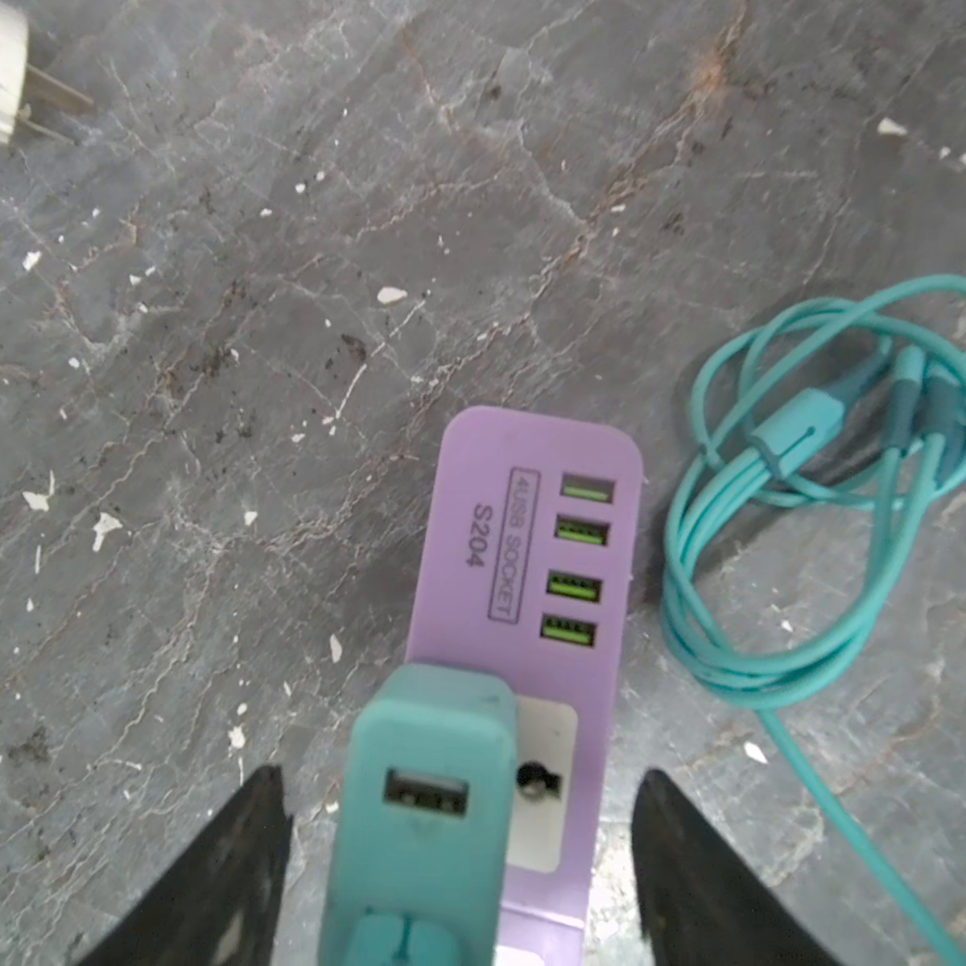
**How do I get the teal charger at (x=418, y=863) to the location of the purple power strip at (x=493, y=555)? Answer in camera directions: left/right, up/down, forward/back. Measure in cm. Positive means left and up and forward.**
[-1.2, 3.6, 2.8]

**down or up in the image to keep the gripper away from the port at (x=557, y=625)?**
down

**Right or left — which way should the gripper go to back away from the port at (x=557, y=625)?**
left

